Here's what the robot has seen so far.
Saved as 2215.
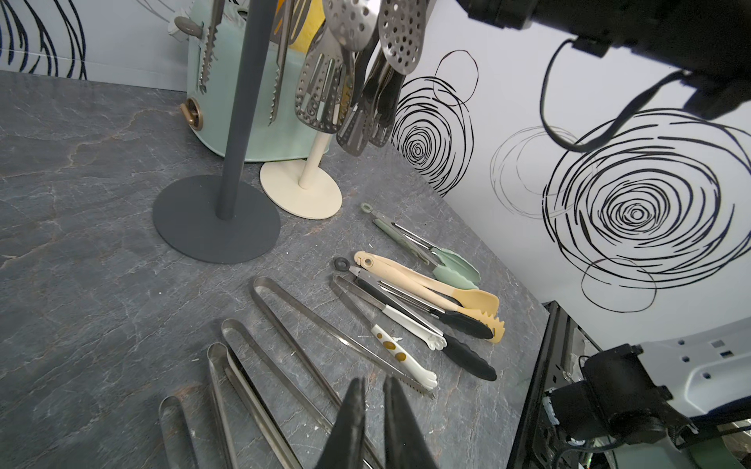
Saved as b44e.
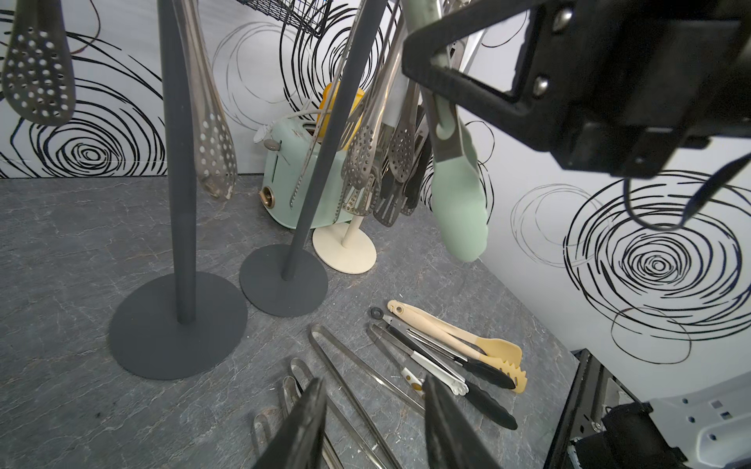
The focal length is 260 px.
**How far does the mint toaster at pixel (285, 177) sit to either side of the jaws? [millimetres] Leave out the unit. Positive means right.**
-148

